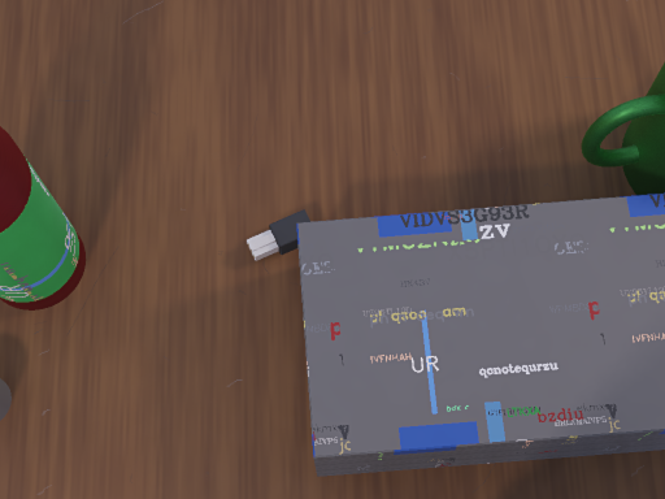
- Quick one: depth of the box at (544, 332) (m)? Return JSON.
- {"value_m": 0.48}
- Give the depth of the point at (556, 221) relative to the camera. Report lengths in m. Return JSON.
- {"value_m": 0.50}
- please estimate depth for the plug at (278, 237)
Report lengths in m. Return JSON.
- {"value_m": 0.55}
- Give an estimate of the distance between the plug at (278, 237) and the box at (544, 332). Report lengths in m. Return JSON.
- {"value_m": 0.16}
- What depth would a depth sensor at the camera report for the point at (553, 192) (m)? Return JSON.
- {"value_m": 0.57}
- Looking at this photo, what's the depth of the point at (421, 230) (m)? Return JSON.
- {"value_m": 0.50}
- What's the depth to the point at (161, 403) (m)? Return JSON.
- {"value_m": 0.53}
